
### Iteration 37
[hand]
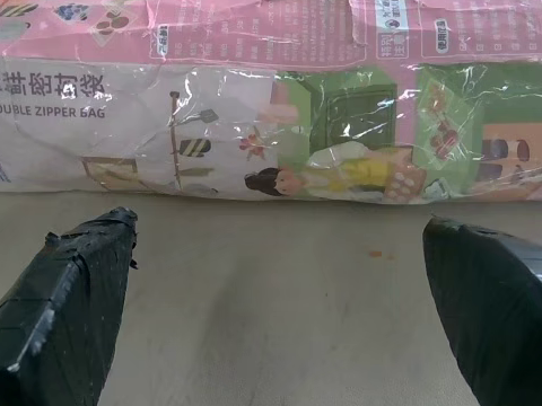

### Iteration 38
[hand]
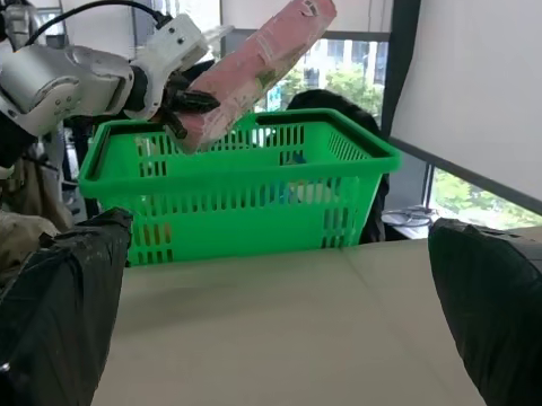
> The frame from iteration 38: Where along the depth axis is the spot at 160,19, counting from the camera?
439 mm
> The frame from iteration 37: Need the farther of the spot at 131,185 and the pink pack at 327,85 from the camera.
the spot at 131,185
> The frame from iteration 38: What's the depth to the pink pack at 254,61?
547 mm
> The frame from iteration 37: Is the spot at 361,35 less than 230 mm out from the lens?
yes
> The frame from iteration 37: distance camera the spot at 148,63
133 mm
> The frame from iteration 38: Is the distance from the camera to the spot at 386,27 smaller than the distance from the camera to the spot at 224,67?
no
